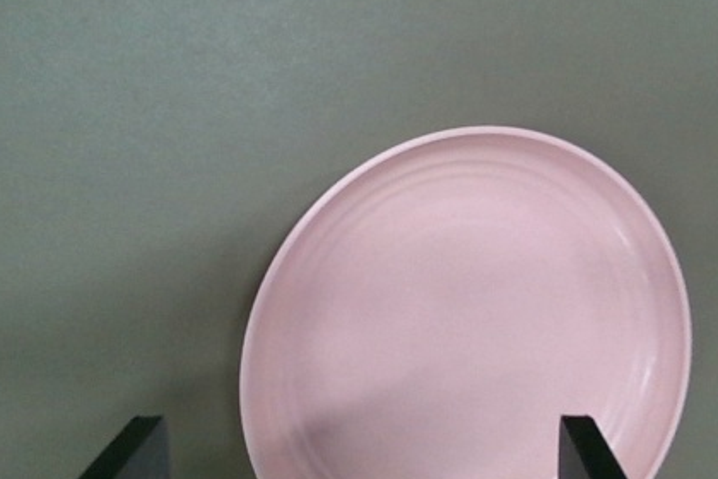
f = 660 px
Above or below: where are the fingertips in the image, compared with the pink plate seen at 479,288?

below

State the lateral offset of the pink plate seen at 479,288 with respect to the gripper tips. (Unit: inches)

1.7 to the right

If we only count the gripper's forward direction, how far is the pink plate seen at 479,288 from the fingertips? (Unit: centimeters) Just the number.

13.1

